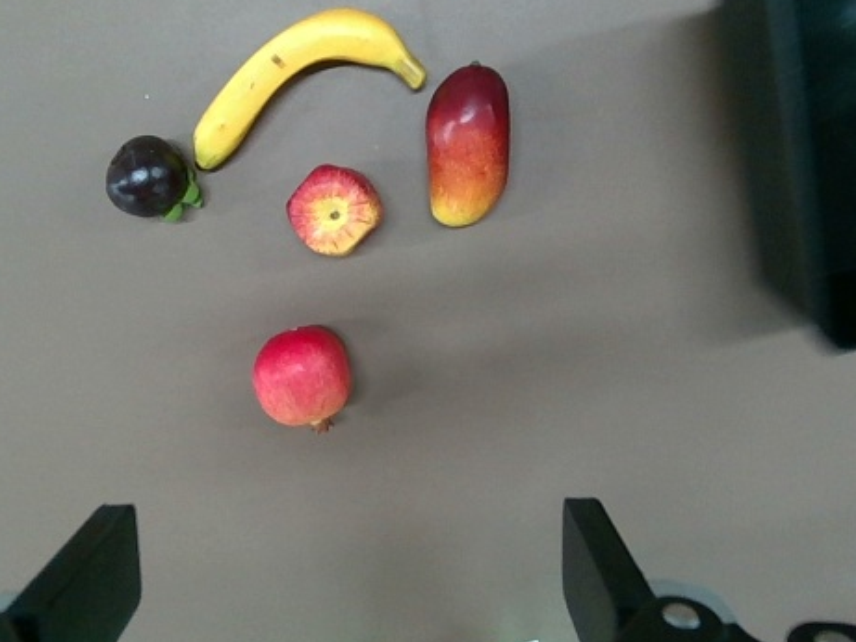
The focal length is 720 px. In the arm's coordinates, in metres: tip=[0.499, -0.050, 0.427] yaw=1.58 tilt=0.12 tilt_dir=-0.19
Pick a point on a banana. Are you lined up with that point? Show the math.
Banana: at (335, 34)
Spot straight below the gripper: (400, 214)
Offset right in the picture ≈ -0.045 m
Offset up in the picture ≈ 0.140 m
Picture right, in the arm's axes = (cos(yaw), sin(yaw)) = (cos(1.58), sin(1.58)) = (-0.009, 1.000)
Picture up, in the arm's axes = (-sin(yaw), cos(yaw)) = (-1.000, -0.009)
Move = offset right × picture right + offset up × picture up = -0.045 × (-0.009, 1.000) + 0.140 × (-1.000, -0.009) = (-0.140, -0.046) m
New position = tip + move = (0.499, -0.050) + (-0.140, -0.046) = (0.359, -0.096) m
Length of the move = √((-0.140)² + (-0.046)²) = 0.147 m
Lined up (within 0.02 m)? 0.147 ≥ 0.02, so no
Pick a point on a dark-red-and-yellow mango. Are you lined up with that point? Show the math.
Dark-red-and-yellow mango: at (466, 125)
Spot straight below the gripper: (400, 214)
Offset right in the picture ≈ 0.051 m
Offset up in the picture ≈ 0.073 m
Picture right, in the arm's axes = (cos(yaw), sin(yaw)) = (cos(1.58), sin(1.58)) = (-0.009, 1.000)
Picture up, in the arm's axes = (-sin(yaw), cos(yaw)) = (-1.000, -0.009)
Move = offset right × picture right + offset up × picture up = 0.051 × (-0.009, 1.000) + 0.073 × (-1.000, -0.009) = (-0.073, 0.050) m
New position = tip + move = (0.499, -0.050) + (-0.073, 0.050) = (0.426, 0.000) m
Length of the move = √((-0.073)² + 0.050²) = 0.088 m
Lined up (within 0.02 m)? 0.088 ≥ 0.02, so no
